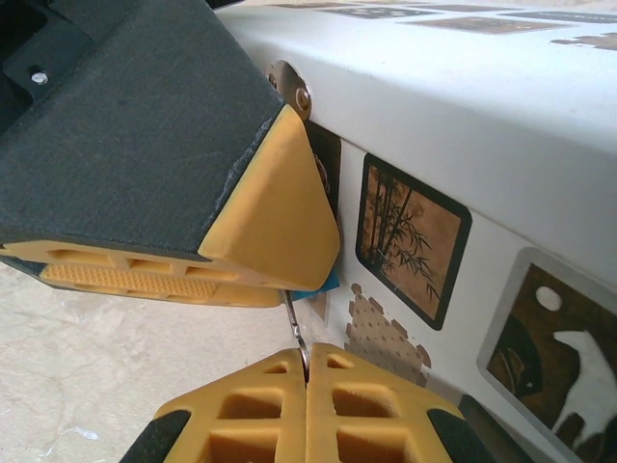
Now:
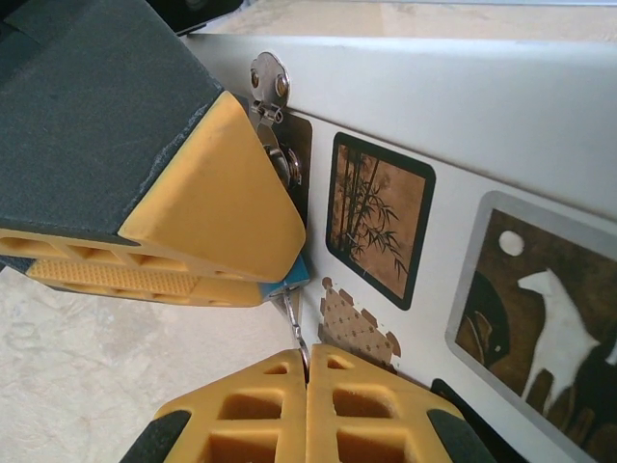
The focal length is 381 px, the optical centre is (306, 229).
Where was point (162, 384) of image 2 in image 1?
[141, 336]
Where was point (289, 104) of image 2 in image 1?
moved
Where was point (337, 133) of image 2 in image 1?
moved
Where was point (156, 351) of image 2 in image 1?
[130, 305]
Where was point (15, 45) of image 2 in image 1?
moved
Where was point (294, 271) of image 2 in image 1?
moved
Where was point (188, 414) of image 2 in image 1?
on the gripper
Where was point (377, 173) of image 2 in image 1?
moved
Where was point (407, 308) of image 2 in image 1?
moved
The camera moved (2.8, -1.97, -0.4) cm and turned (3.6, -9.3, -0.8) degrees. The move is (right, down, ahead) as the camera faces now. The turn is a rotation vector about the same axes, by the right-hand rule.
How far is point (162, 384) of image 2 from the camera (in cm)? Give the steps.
In image 1: (141, 336)
Lens distortion: small
Corrected for the turn = (141, 336) rotated by (-3.6, 9.3, 0.8) degrees = (206, 354)
Shift in x = 206 - 162 = 44 px
Pixels from centre = 206 - 306 = -100 px
Depth = (focal length * move right - pixels from centre * move ahead) / shift = (381 * 2.8 - (-100) * (-0.4)) / 44 = (1066.8 - 40) / 44 = 1026.8 / 44 = 23.3 cm
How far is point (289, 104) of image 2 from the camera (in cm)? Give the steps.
In image 1: it moved, so can't triangulate
Depth by eye ~ 8.8 cm
